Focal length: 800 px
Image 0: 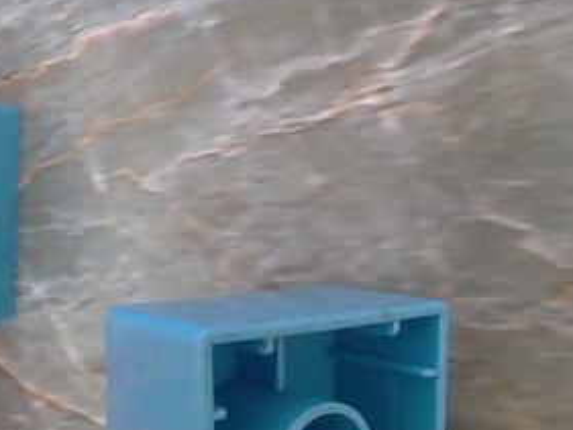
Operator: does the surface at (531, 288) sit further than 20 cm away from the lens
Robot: No
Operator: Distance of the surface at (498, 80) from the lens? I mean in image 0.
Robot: The image puts the surface at (498, 80) at a depth of 9.9 cm.
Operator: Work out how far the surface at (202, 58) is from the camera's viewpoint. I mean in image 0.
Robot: The z-distance from the camera to the surface at (202, 58) is 11.0 cm.
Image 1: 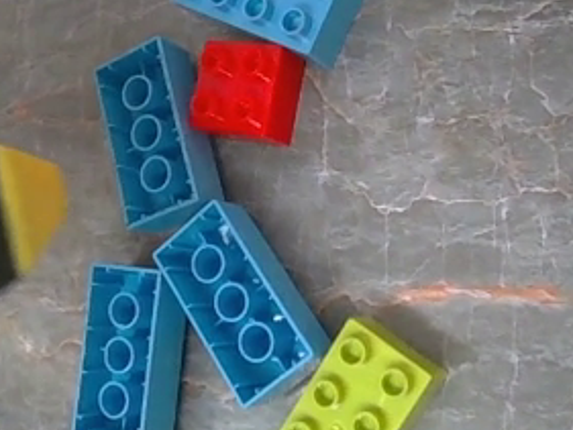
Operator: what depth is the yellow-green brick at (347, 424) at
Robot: The yellow-green brick at (347, 424) appears at a camera distance of 24.4 cm.
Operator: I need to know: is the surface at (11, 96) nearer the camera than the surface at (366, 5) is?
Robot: No
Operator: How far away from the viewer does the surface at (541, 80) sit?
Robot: Looking through the camera, the surface at (541, 80) is about 24.9 cm away.
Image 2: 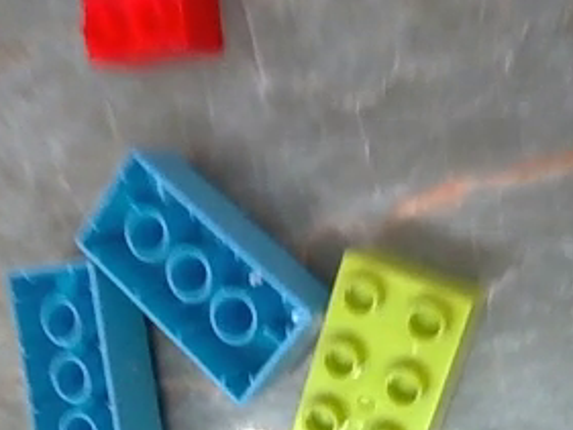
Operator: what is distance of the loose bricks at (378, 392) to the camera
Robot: The scene depth at the loose bricks at (378, 392) is 18.4 cm.
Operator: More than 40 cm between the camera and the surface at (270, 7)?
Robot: No
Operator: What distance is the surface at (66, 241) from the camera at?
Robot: Along the camera's viewing axis, the surface at (66, 241) is 24.5 cm out.
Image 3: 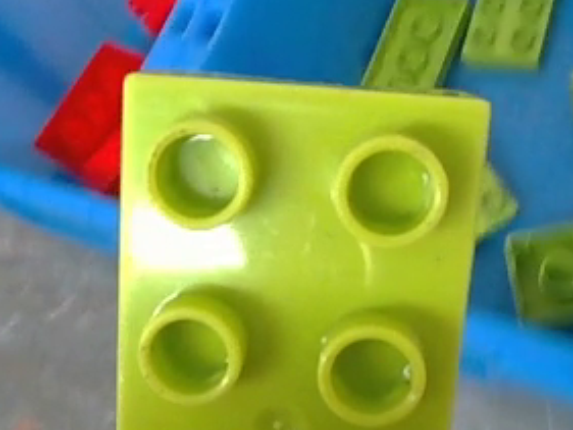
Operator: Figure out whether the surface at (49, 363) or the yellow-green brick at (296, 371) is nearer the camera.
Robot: Between the yellow-green brick at (296, 371) and the surface at (49, 363), the one that comes first in depth is the yellow-green brick at (296, 371).
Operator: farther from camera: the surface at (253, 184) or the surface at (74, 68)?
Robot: In terms of distance to the camera, between the surface at (253, 184) and the surface at (74, 68) the larger belongs to the surface at (74, 68).
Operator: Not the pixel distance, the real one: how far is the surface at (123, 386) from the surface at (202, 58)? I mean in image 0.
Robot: In the real scene, the surface at (123, 386) and the surface at (202, 58) are separated by 5.1 cm, point to point.
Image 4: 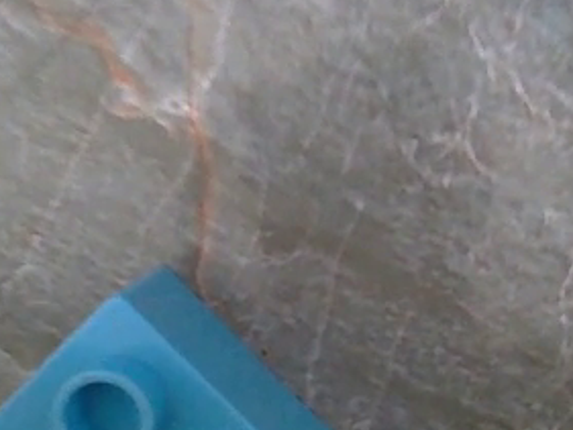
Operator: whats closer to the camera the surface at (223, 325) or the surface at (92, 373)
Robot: Measured from the camera, the closer of the surface at (223, 325) and the surface at (92, 373) is the surface at (92, 373).
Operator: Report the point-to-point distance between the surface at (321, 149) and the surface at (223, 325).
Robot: Between the surface at (321, 149) and the surface at (223, 325), the distance is 2.3 cm.
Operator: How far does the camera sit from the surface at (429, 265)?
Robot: The distance between the camera and the surface at (429, 265) comes out to 9.1 cm.
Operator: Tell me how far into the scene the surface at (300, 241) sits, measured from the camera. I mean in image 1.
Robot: Seen from the camera, the surface at (300, 241) lies at a depth of 27.9 cm.
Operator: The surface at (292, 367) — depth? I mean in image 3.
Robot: The surface at (292, 367) has a depth from the camera of 7.5 cm.
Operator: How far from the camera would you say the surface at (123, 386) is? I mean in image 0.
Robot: The estimated depth of the surface at (123, 386) from the camera is 7.7 cm.
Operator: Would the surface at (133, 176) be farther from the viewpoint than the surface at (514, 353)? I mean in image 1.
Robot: Yes
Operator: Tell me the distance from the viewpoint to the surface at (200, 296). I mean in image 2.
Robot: The camera sees the surface at (200, 296) at a depth of 19.9 cm.
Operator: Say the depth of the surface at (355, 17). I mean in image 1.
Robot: The distance between the camera and the surface at (355, 17) comes out to 27.9 cm.
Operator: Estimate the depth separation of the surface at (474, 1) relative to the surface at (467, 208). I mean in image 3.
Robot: The extra depth of the surface at (474, 1) over the surface at (467, 208) is 28.5 cm.
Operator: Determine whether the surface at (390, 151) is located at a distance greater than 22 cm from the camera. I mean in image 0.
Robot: No
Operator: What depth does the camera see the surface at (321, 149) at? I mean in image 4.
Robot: The image puts the surface at (321, 149) at a depth of 9.1 cm.
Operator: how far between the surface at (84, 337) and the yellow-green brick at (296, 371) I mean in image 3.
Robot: Between the surface at (84, 337) and the yellow-green brick at (296, 371), the distance is 30.8 cm.
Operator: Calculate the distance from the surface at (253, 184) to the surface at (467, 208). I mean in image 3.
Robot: The Euclidean distance from the surface at (253, 184) to the surface at (467, 208) measures 1.9 cm.
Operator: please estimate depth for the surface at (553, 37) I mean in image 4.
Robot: The surface at (553, 37) lies at roughly 8.8 cm from the camera.
